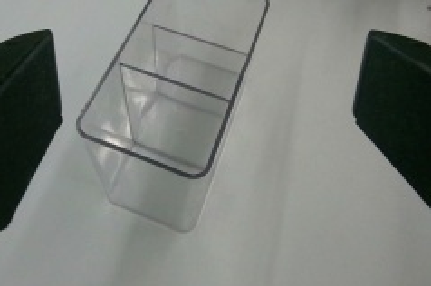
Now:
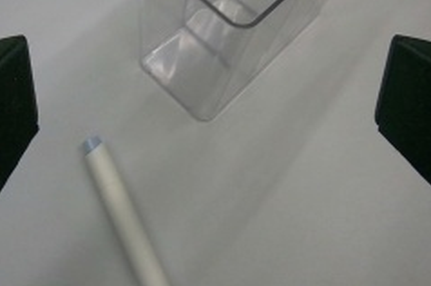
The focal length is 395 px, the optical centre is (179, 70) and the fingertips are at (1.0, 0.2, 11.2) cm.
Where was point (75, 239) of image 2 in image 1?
out of view
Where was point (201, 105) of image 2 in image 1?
[181, 217]
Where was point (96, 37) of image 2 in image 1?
[57, 189]
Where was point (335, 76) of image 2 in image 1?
[282, 135]
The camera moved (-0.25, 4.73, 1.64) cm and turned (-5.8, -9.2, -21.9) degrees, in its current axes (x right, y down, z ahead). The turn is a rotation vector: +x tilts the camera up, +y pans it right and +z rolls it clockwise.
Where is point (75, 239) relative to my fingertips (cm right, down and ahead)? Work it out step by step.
Match in image 1: out of view, so can't triangulate
Estimated depth ≈ 20.1 cm
Right of the camera = (x - centre x) · depth / focal length = (75 - 179) · 20.1 / 395 = -5.3 cm
Down from the camera = (y - centre y) · depth / focal length = (239 - 70) · 20.1 / 395 = 8.6 cm
From the fingertips = (right, down, depth) - fingertips = (-5.3, 8.6, 20.1) - (1.0, 0.2, 11.2) = (-6.3, 8.4, 8.9) cm
Would closing now pinch that exact spot? no
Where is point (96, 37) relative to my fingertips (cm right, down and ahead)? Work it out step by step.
Match in image 1: (57, 189)
Lens distortion: small
Without the rotation = (57, 189) rotated by (5.8, 9.2, 21.9) degrees = (98, 105)
Parallax in y = 105 - 37 = 68 px
Pixels from centre = 105 - 70 = 35 px
Depth = (focal length · move down - pixels from centre · move ahead) / parallax = (395 · 4.73 - 35 · 1.64) / 68 = (1868.35 - 57.4) / 68 = 1810.95 / 68 = 26.6 cm
Right of the camera = (x - centre x) · depth / focal length = (96 - 179) · 26.6 / 395 = -5.6 cm
Down from the camera = (y - centre y) · depth / focal length = (37 - 70) · 26.6 / 395 = -2.2 cm
From the fingertips = (right, down, depth) - fingertips = (-5.6, -2.2, 26.6) - (1.0, 0.2, 11.2) = (-6.6, -2.4, 15.4) cm
Would closing now pinch that exact spot? no
